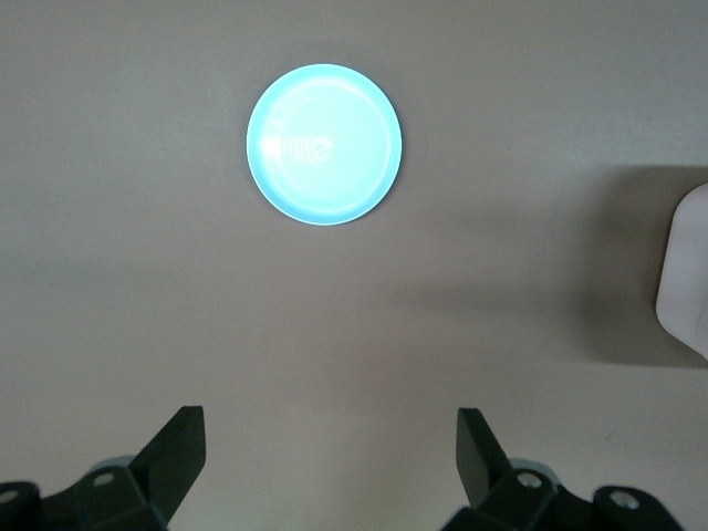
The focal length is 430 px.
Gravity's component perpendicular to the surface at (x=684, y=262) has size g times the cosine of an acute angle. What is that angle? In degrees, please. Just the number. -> 85
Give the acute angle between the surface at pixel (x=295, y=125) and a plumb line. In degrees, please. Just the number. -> 88
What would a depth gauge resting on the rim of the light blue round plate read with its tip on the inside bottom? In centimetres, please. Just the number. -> 1.1
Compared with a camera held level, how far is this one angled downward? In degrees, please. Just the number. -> 78
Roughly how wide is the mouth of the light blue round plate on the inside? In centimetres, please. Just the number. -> 17.3
